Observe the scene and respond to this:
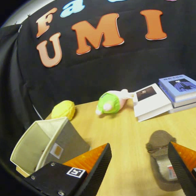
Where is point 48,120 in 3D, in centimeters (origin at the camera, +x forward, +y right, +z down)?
(38.5, -19.2, 9.1)

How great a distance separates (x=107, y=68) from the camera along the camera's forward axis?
31.65 inches

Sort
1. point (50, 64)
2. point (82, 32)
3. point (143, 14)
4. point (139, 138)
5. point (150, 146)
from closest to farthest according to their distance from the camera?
point (150, 146), point (139, 138), point (143, 14), point (82, 32), point (50, 64)

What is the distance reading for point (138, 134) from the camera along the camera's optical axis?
0.383 meters

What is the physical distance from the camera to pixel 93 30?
693 millimetres

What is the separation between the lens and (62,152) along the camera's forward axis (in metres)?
0.260

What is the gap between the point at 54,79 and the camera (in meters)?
0.968

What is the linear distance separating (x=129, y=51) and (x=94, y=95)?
18.92 inches

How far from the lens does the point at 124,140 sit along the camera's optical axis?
1.242 feet

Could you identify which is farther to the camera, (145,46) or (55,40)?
(55,40)

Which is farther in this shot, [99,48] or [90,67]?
[90,67]

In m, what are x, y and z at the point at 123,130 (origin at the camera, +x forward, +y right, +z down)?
(0.437, 0.096, 0.154)

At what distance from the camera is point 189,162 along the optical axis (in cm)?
6.0

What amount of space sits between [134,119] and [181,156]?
414mm

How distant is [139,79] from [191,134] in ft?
1.988

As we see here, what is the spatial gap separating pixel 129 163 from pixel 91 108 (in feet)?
1.710

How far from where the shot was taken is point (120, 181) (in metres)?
0.224
